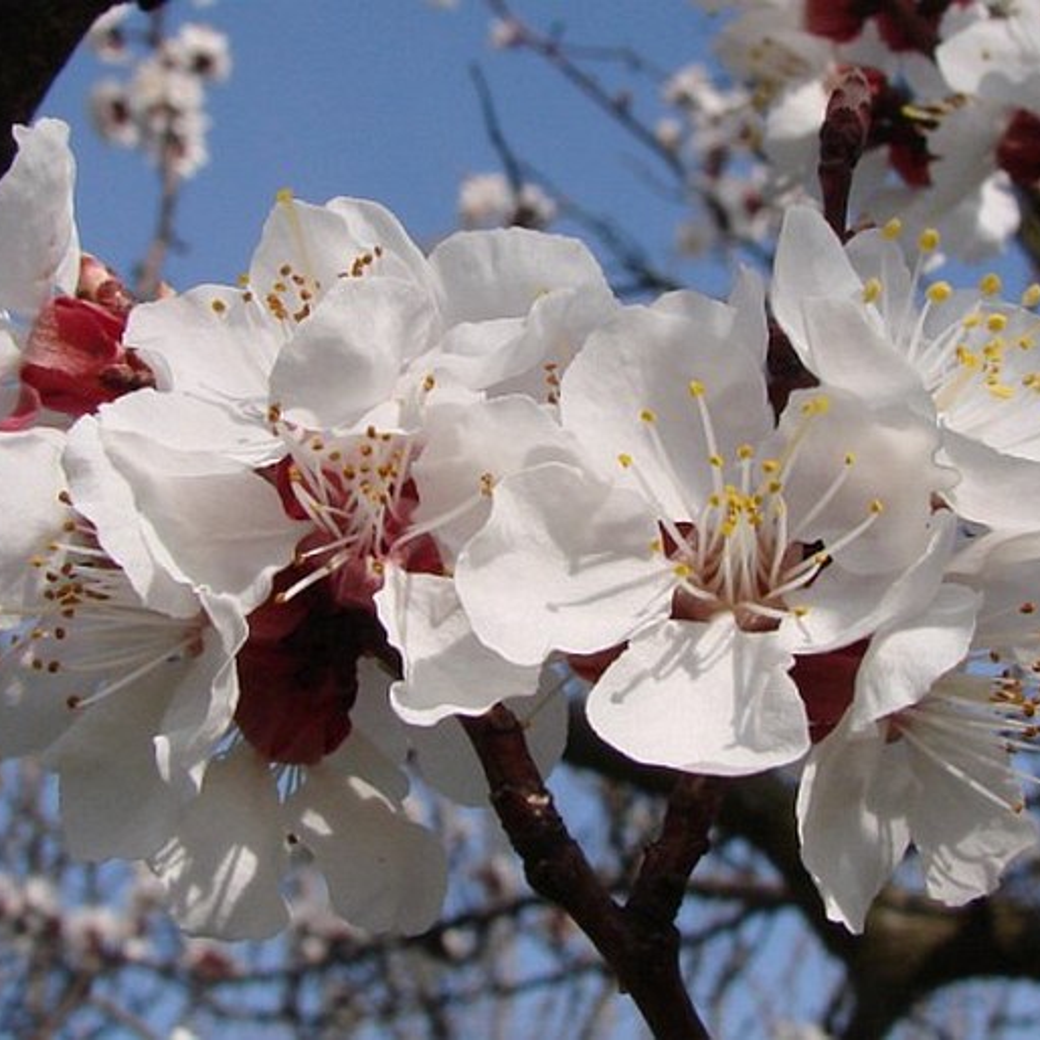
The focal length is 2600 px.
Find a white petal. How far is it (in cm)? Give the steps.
Position in the image: (703, 701)
Edges: (591, 690), (804, 711)
Size in the image = √((804 - 591)² + (711 - 690)²) = 214 px
Actual size ≈ 1.4 cm
Distance = focal length · actual size / size in the image = 2600 · 1.4 / 214 = 17.0 cm
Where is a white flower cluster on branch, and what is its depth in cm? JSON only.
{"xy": [498, 535], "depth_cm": 17.5}
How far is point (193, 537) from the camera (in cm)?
17.8
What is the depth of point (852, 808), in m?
0.182
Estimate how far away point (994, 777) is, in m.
0.189
